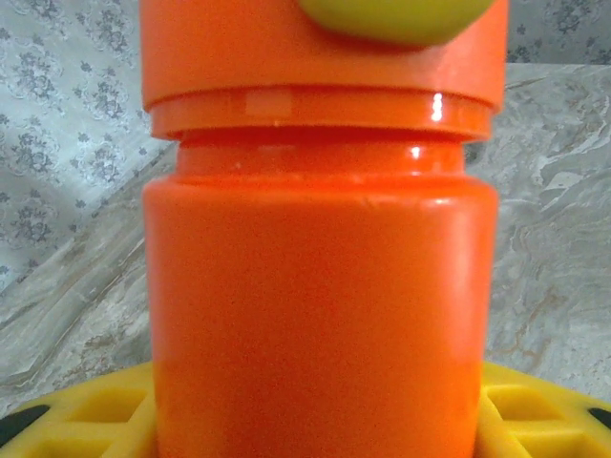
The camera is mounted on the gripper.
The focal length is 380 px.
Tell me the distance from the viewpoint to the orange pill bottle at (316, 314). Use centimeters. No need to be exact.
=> About 5cm
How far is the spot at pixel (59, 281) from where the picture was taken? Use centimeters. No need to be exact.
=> About 42cm
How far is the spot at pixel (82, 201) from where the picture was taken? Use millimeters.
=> About 496mm
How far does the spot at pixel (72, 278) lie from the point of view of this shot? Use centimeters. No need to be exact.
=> About 42cm
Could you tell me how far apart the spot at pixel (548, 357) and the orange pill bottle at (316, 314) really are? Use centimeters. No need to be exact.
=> About 27cm
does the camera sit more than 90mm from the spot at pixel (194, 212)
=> No
